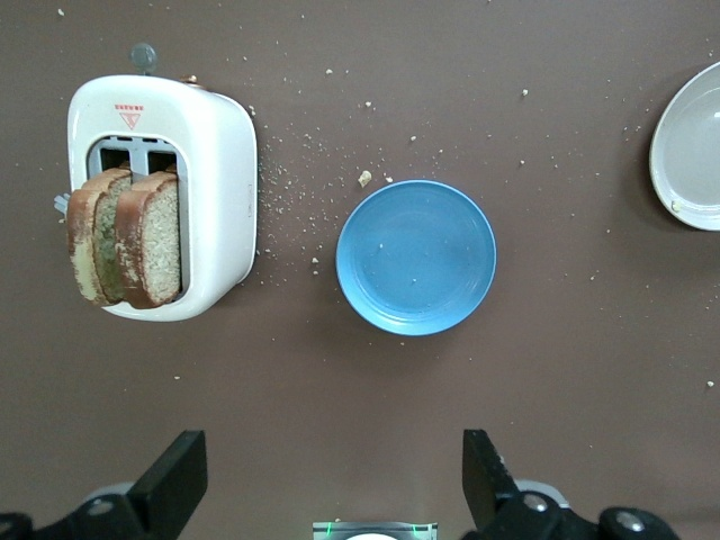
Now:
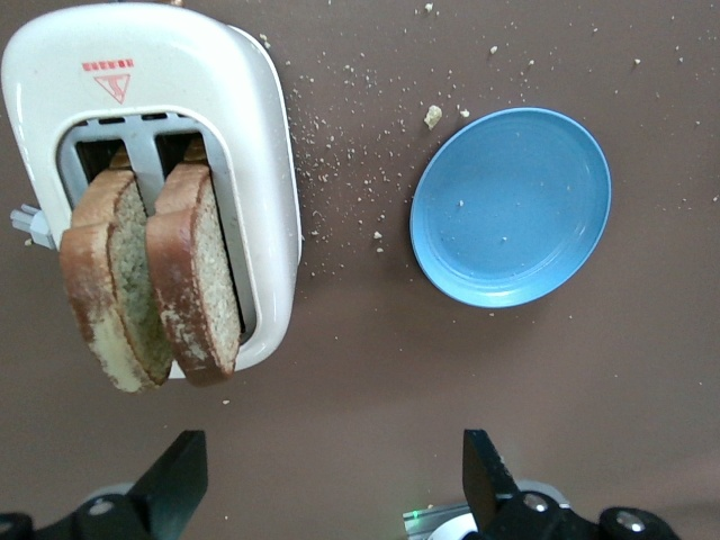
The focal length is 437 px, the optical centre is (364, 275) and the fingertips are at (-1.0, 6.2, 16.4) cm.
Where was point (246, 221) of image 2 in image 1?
[193, 214]
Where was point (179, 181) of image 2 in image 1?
[152, 178]
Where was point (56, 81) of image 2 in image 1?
[98, 112]
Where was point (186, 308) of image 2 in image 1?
[130, 244]
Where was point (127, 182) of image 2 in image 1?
[124, 175]
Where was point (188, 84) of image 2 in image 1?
[172, 125]
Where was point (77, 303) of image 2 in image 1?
[70, 229]
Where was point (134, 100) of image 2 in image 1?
[139, 129]
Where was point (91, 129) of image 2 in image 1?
[111, 142]
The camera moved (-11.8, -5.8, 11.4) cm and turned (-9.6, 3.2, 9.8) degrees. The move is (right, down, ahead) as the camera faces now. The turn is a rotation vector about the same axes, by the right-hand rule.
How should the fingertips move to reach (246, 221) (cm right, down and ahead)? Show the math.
Match in image 1: (193, 214)
Lens distortion: small
With the camera's turn undone = (193, 214) rotated by (9.6, -3.2, -9.8) degrees = (143, 169)
Disparity in x = 143 − 246 = -103 px
Pixels from centre = 143 − 364 = -221 px
Depth = (focal length × move right − pixels from centre × move ahead) ÷ disparity = (437 × (-11.8) − (-221) × 11.4) ÷ (-103) = (-5156.6 − (-2519.4)) ÷ (-103) = -2637.2 ÷ (-103) = 25.6 cm
Right of the camera = (x − centre x) × depth ÷ focal length = (246 − 364) × 25.6 ÷ 437 = -6.9 cm
Down from the camera = (y − centre y) × depth ÷ focal length = (221 − 275) × 25.6 ÷ 437 = -3.2 cm
From the fingertips = (right, down, depth) − fingertips = (-6.9, -3.2, 25.6) − (-1.0, 6.2, 16.4) = (-5.9, -9.4, 9.2) cm
Would closing now pinch that exact spot? no
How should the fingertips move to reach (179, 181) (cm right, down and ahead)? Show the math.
Match in image 1: (152, 178)
Lens distortion: small
With the camera's turn undone = (152, 178) rotated by (9.6, -3.2, -9.8) degrees = (89, 137)
Disparity in x = 89 − 179 = -90 px
Pixels from centre = 89 − 364 = -275 px
Depth = (focal length × move right − pixels from centre × move ahead) ÷ disparity = (437 × (-11.8) − (-275) × 11.4) ÷ (-90) = (-5156.6 − (-3135)) ÷ (-90) = -2021.6 ÷ (-90) = 22.5 cm
Right of the camera = (x − centre x) × depth ÷ focal length = (179 − 364) × 22.5 ÷ 437 = -9.5 cm
Down from the camera = (y − centre y) × depth ÷ focal length = (181 − 275) × 22.5 ÷ 437 = -4.8 cm
From the fingertips = (right, down, depth) − fingertips = (-9.5, -4.8, 22.5) − (-1.0, 6.2, 16.4) = (-8.5, -11.0, 6.1) cm
Would closing now pinch that exact spot? no
